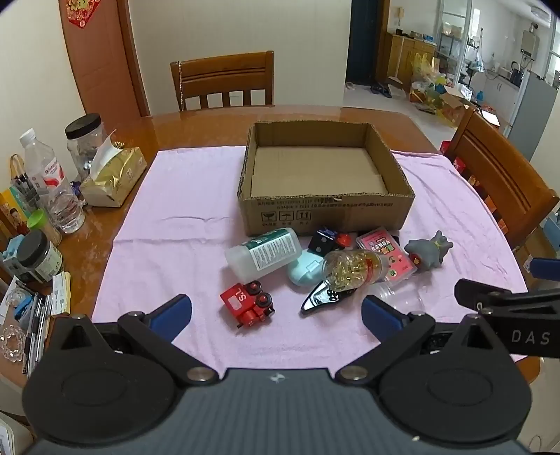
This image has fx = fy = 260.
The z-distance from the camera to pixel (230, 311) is 0.29 metres.
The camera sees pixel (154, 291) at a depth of 0.33 metres.
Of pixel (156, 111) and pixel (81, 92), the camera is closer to pixel (81, 92).
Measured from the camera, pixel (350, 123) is 0.50 metres away.
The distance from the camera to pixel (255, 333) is 0.30 metres.
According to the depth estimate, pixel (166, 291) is 0.33 metres from the camera.
